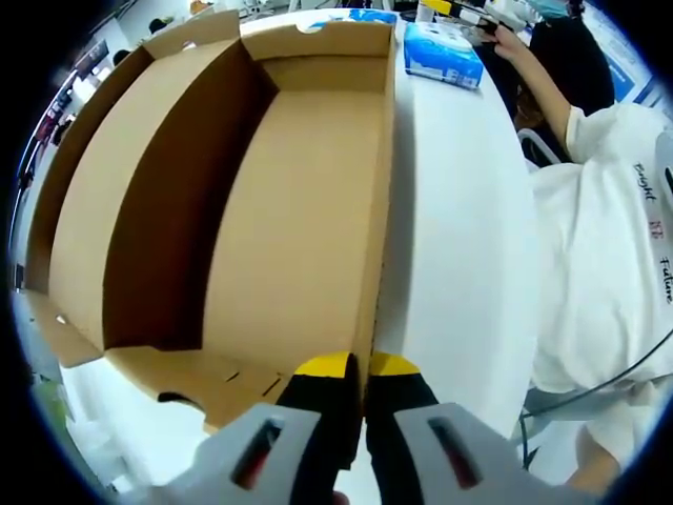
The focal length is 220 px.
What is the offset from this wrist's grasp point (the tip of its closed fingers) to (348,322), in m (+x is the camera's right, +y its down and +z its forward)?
(0.000, -0.004, 0.026)

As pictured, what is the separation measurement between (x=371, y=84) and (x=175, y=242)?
243mm

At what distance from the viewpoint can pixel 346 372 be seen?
0.266 ft

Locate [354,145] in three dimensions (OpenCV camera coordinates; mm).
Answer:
(2, -97, 180)

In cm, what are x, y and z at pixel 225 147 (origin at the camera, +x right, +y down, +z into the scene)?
(-12.0, -10.3, 16.8)

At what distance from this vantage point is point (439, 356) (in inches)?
5.77

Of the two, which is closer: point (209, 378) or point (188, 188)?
point (209, 378)

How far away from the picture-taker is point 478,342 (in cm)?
14.8

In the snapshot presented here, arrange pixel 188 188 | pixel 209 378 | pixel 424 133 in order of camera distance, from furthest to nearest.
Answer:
pixel 424 133 → pixel 188 188 → pixel 209 378

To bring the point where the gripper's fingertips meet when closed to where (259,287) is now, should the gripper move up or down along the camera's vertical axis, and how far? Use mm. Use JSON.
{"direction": "up", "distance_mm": 27}

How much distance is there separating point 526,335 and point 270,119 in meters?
0.330

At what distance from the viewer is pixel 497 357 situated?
0.144 m

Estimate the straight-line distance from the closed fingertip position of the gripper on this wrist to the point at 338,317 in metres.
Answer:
0.028

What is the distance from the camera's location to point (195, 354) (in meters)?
0.128

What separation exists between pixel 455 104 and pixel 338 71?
144 mm

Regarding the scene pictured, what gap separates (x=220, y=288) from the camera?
15.4cm

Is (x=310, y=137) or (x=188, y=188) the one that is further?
(x=310, y=137)

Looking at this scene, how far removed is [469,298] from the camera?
0.156 metres

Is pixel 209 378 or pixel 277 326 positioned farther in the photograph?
pixel 277 326

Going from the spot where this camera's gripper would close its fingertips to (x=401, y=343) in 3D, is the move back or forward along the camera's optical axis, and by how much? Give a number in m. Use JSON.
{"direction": "forward", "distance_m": 0.025}

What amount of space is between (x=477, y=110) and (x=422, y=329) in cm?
26.4

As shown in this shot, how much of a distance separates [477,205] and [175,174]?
0.251 m

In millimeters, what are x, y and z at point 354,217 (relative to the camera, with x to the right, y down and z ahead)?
(2, -29, 166)

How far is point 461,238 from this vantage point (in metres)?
0.166

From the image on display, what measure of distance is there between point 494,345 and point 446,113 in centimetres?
24.3

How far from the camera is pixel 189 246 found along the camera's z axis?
147 mm

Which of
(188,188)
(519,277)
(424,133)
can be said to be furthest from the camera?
(424,133)
